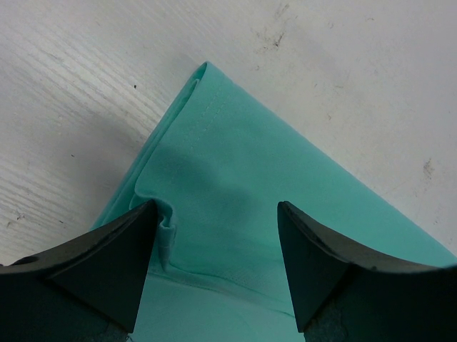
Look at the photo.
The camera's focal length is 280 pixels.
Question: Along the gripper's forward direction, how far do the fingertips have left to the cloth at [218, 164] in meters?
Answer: 0.037

